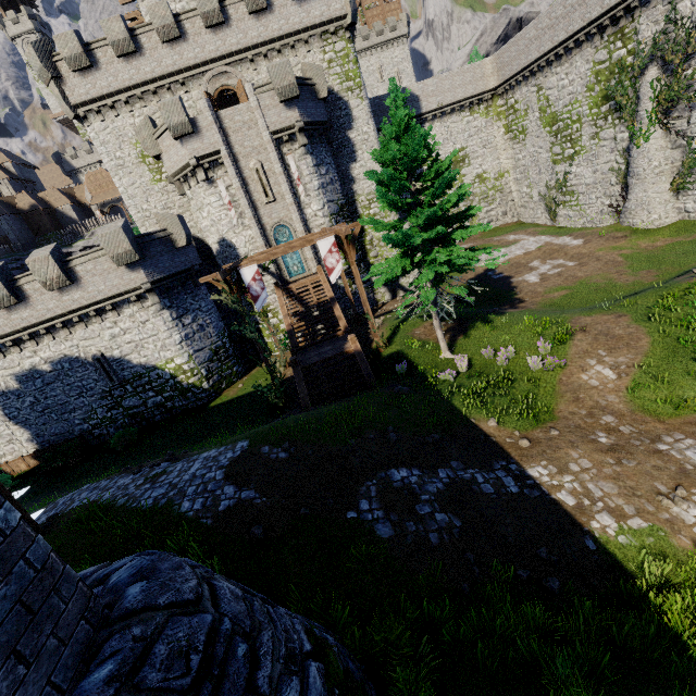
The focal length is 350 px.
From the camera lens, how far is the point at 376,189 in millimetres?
13305

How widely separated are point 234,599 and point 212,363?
21.4 meters

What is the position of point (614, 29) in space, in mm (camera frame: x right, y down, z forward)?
(17430, -20766, 22719)

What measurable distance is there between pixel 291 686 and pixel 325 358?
43.2 feet

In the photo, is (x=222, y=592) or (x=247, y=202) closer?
(x=222, y=592)

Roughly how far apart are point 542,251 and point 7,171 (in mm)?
79077

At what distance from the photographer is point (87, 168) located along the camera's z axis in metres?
68.5

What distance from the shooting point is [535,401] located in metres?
12.3

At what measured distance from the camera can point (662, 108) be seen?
70.1 feet

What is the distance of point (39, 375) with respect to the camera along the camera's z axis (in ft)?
70.1

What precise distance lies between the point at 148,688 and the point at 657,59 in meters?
34.1

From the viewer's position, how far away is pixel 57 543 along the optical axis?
8.35 meters

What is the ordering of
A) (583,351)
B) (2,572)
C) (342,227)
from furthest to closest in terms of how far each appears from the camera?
(342,227) → (583,351) → (2,572)

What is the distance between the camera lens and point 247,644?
12.1 ft

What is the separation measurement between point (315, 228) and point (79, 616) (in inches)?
976

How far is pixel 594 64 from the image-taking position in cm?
2480

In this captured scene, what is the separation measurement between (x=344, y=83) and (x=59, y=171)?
8112 cm

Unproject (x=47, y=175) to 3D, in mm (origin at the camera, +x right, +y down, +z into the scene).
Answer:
(-64481, -36963, 74625)

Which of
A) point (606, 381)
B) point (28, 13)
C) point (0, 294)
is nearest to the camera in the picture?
point (606, 381)

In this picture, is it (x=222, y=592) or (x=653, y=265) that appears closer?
(x=222, y=592)

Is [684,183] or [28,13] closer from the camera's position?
[684,183]

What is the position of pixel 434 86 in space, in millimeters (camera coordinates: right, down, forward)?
(8299, -25107, 33406)

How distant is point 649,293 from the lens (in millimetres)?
15609
